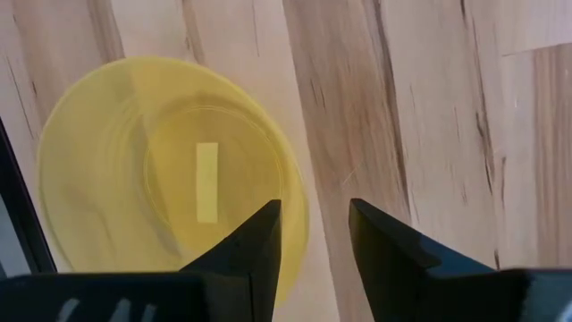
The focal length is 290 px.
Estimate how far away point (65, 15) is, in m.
0.156
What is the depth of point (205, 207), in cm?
16.1
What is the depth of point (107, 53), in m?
0.155
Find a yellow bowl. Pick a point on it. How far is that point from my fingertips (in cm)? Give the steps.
Where the fingertips would meet: at (319, 210), depth ≈ 10.9 cm
Yellow bowl: at (165, 161), depth ≈ 15.9 cm
Forward = object depth − fingertip depth = 15.9 − 10.9 = 5.0 cm
Right of the fingertips ≈ -8.0 cm
Down from the fingertips ≈ -1.8 cm
Distance = √(forward² + right² + down²) = √(5.0² + (-8.0)² + (-1.8)²) = 9.6 cm
